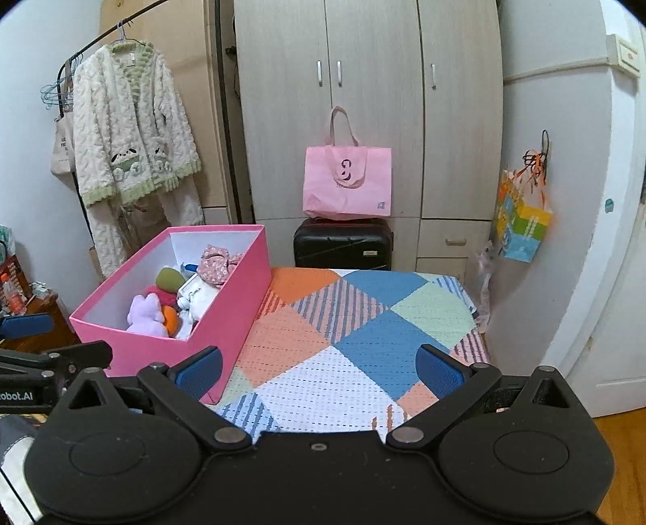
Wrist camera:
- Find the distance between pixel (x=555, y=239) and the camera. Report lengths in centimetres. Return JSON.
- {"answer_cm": 67.0}
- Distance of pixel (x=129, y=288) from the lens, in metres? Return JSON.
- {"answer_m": 0.421}
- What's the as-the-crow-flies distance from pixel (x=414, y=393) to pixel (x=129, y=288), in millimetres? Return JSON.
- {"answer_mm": 447}
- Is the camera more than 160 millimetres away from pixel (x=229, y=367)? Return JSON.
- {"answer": true}
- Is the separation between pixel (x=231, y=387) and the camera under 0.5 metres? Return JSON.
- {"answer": true}
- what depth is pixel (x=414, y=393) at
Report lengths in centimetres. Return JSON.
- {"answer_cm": 33.0}
